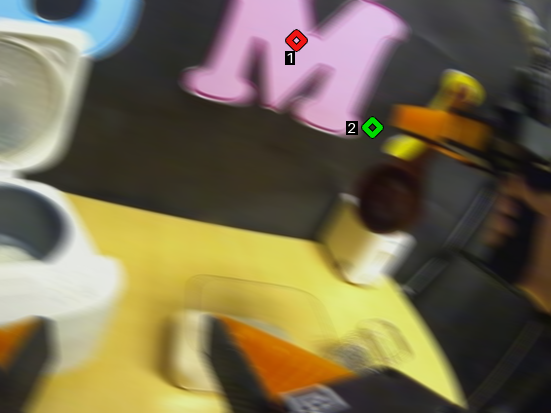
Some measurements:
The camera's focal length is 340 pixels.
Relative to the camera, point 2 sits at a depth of 26 in.
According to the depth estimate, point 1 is 19 in from the camera.
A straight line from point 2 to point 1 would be 11 in long.
